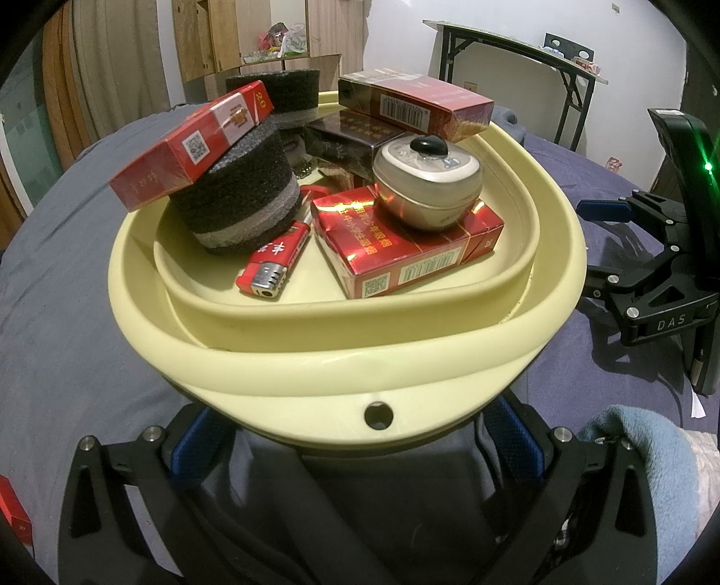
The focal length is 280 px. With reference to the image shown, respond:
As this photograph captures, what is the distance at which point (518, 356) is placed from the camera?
3.25 inches

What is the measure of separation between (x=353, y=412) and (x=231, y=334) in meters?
0.065

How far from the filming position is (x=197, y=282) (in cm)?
14.8

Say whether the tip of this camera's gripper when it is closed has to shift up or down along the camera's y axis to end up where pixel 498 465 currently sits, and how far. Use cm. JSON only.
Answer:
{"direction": "down", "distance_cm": 3.5}

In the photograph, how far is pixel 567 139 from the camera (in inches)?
50.84

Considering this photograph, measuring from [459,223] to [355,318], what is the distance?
7.9cm

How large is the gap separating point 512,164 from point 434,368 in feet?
0.555

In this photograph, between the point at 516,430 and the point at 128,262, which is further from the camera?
the point at 128,262

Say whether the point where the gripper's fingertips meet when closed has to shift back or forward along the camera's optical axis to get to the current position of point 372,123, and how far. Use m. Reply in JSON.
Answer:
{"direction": "forward", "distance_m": 0.027}

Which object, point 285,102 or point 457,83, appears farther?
point 457,83

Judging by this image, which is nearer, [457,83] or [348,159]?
[348,159]

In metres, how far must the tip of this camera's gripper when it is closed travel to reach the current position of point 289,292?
0.056

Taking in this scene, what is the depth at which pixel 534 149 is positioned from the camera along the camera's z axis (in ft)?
0.795

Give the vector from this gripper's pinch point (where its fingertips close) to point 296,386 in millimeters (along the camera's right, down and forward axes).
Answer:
(-17, -7, -52)

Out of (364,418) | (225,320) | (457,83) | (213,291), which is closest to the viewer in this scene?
(364,418)

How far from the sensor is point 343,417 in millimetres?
73

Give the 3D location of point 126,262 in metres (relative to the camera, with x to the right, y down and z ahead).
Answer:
(-0.125, -0.018, 0.111)

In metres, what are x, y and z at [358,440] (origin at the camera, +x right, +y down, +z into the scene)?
(0.001, 0.041, 0.070)

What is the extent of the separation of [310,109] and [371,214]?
116 mm

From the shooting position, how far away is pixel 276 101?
161mm

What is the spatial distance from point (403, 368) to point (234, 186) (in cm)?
11.7

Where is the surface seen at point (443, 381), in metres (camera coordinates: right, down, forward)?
(0.027, 0.026, 0.077)

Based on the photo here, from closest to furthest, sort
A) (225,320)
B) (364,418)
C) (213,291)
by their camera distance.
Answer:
1. (364,418)
2. (225,320)
3. (213,291)

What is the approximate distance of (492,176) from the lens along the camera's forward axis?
0.173 metres

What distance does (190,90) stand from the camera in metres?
1.439

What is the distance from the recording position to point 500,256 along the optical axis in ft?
0.497

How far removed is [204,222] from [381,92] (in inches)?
5.32
